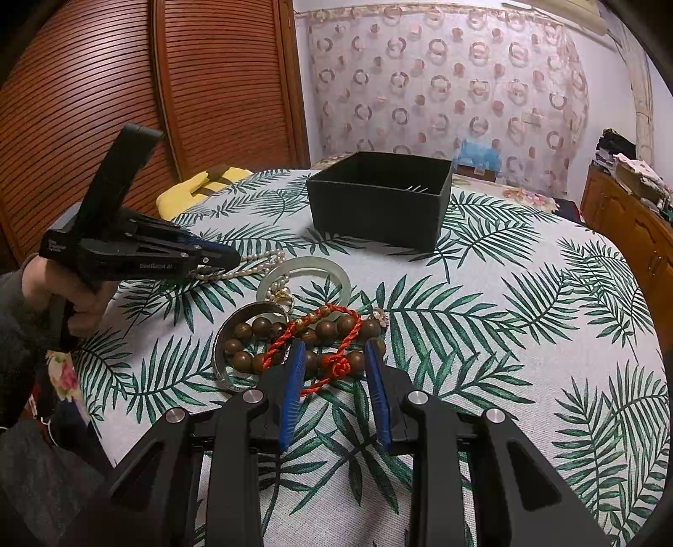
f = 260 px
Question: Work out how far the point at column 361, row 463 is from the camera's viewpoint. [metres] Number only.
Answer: 0.103

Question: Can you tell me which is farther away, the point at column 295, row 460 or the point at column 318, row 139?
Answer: point at column 318, row 139

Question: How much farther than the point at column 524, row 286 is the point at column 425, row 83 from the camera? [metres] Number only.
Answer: 1.277

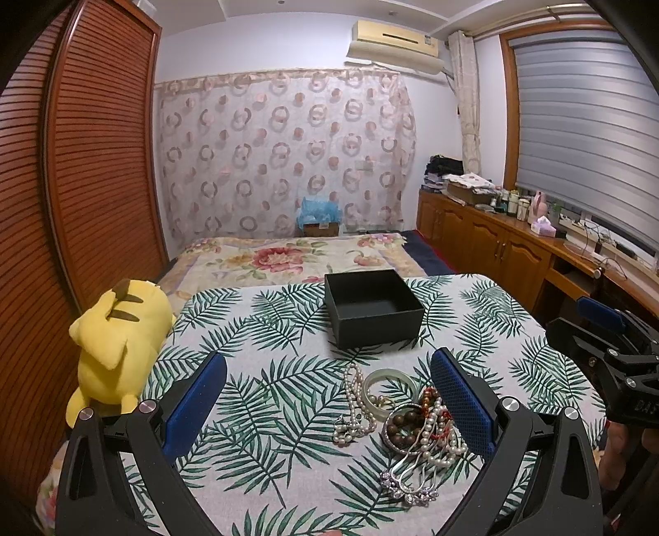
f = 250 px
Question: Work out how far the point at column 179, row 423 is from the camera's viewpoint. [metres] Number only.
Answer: 0.063

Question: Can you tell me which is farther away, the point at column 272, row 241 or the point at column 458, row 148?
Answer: point at column 458, row 148

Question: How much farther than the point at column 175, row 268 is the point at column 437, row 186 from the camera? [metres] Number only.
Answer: 0.895

